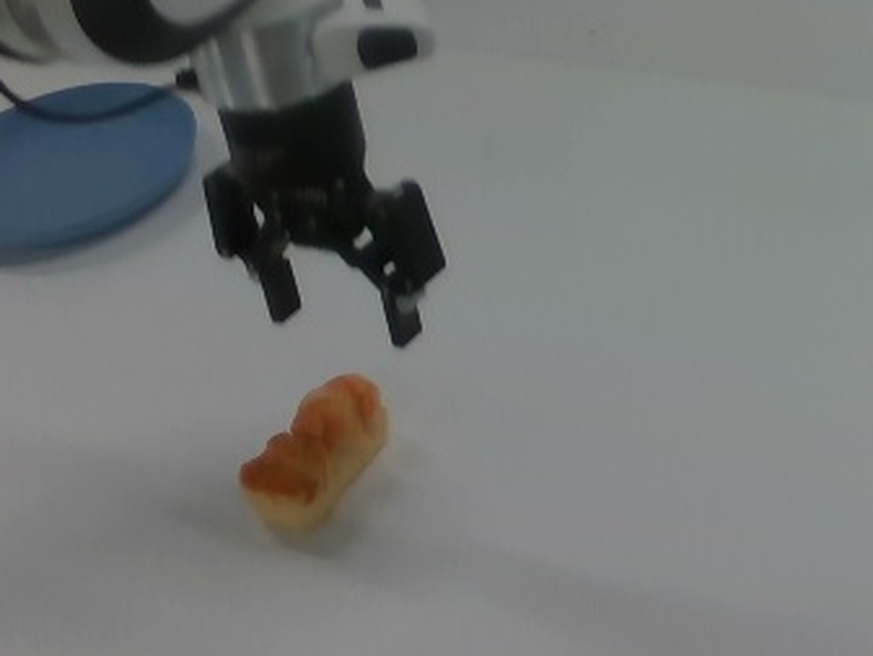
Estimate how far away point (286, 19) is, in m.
0.81
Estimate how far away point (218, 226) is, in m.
0.94
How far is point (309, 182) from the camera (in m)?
0.86
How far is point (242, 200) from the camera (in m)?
0.93
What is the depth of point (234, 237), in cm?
94.1
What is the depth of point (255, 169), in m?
0.86
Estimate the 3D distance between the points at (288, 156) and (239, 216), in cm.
10.9
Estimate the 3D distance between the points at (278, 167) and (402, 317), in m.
0.12
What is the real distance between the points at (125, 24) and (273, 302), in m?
0.28
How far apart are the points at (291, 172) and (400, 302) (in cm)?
10.3
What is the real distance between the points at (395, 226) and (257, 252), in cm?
11.5
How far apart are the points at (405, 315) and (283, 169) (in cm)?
11.5
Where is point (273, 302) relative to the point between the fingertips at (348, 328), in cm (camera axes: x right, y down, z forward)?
-4.6, -1.5, 0.5
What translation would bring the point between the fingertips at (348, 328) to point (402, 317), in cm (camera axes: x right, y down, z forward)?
3.8, -1.1, -4.0
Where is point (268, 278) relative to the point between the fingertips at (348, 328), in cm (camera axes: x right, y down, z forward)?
-4.8, -3.0, -0.2
